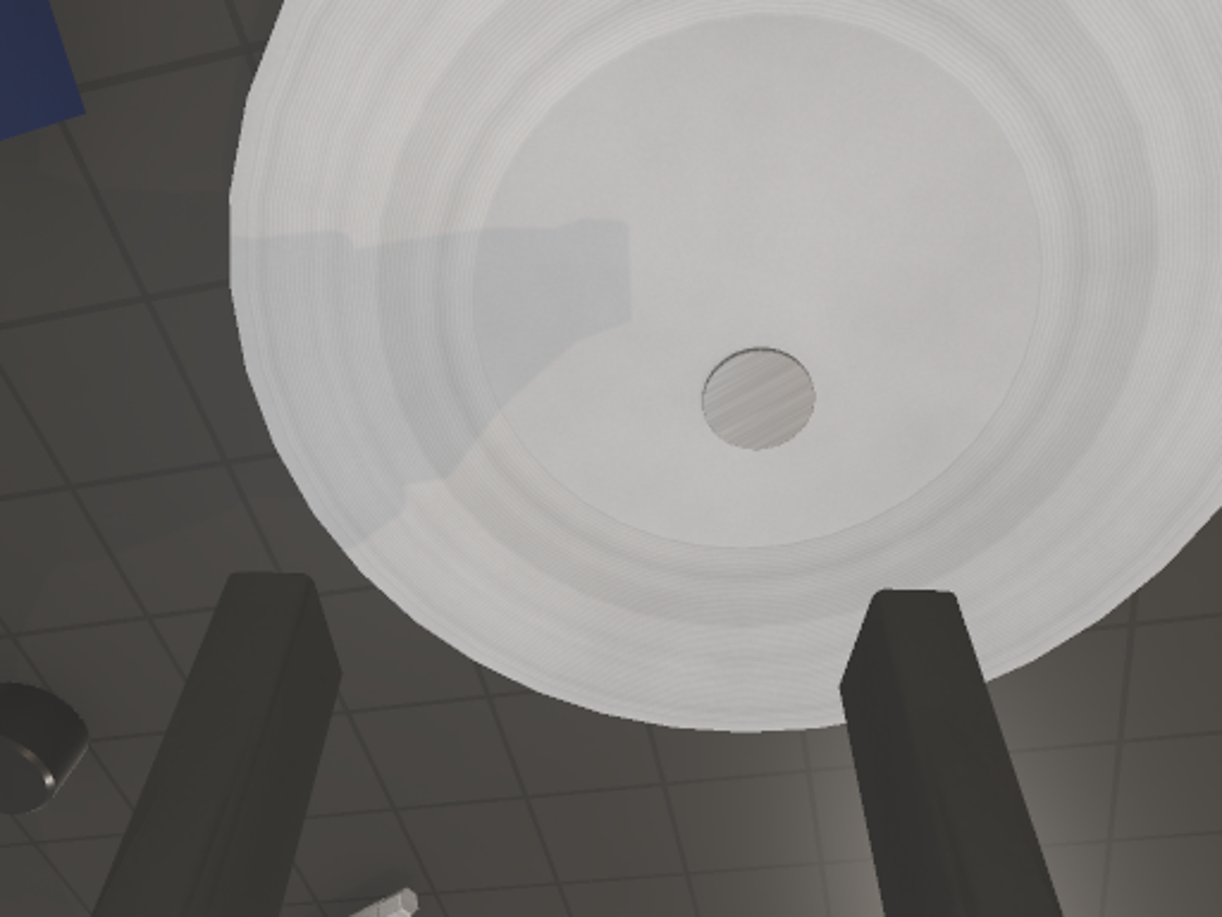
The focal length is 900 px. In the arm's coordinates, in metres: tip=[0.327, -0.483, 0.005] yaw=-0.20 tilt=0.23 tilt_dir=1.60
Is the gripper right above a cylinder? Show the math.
Cylinder: at (36, 746)
Going straight down, the gripper lands at: (628, 311)
Gap right in the picture ≈ -0.162 m
Gap up in the picture ≈ -0.135 m
Picture right, in the arm's axes = (cos(yaw), sin(yaw)) = (cos(-0.20), sin(-0.20)) = (0.980, -0.199)
Picture up, in the arm's axes = (-sin(yaw), cos(yaw)) = (0.199, 0.980)
Move = gap right × picture right + gap up × picture up = -0.162 × (0.980, -0.199) + (-0.135) × (0.199, 0.980) = (-0.186, -0.100) m
Goal = tip + move = (0.327, -0.483) + (-0.186, -0.100) = (0.141, -0.583) m
Length of the move = √((-0.186)² + (-0.100)²) = 0.211 m
Lined up (within 0.02 m)? 0.211 ≥ 0.02, so no
